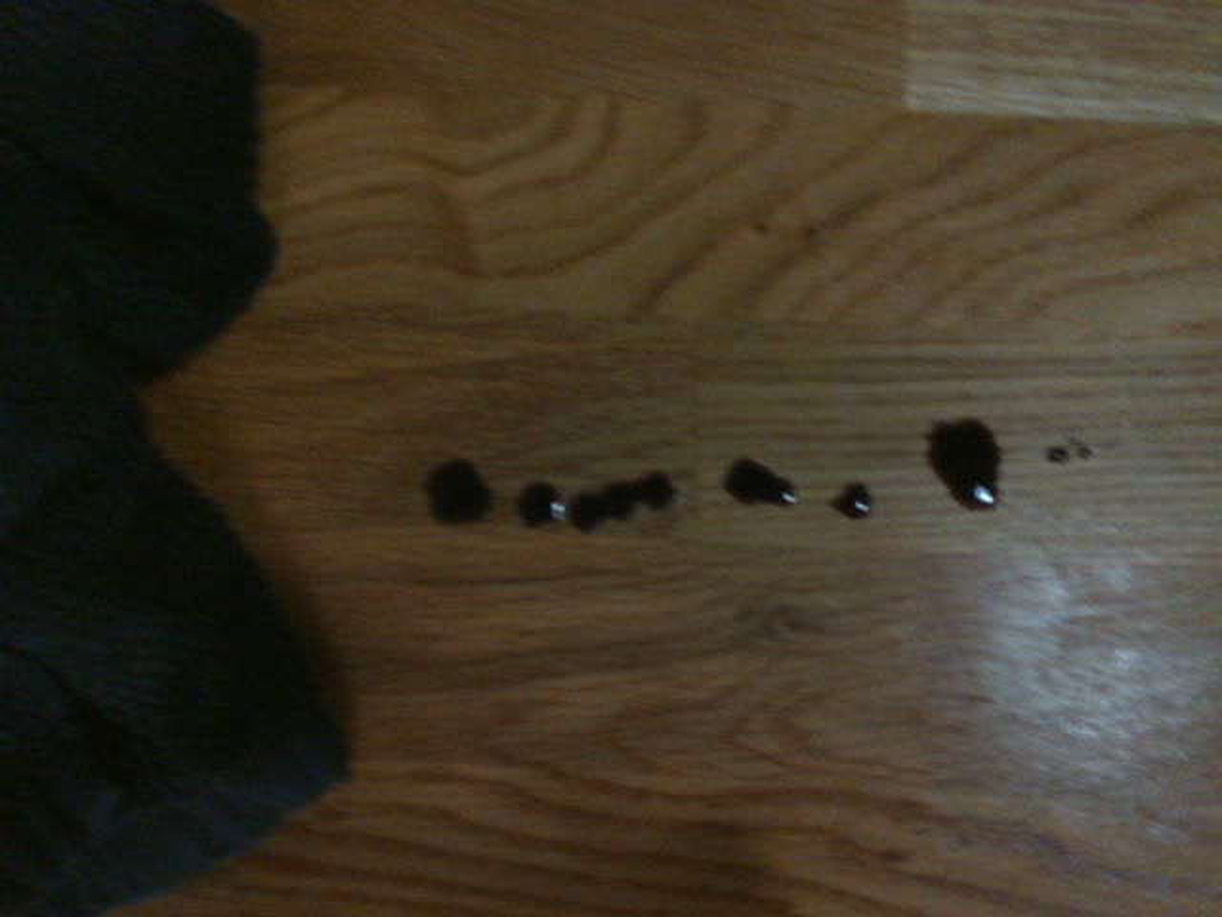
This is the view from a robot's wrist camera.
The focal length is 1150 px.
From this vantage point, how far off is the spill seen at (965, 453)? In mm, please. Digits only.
268
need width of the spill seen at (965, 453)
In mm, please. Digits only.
16
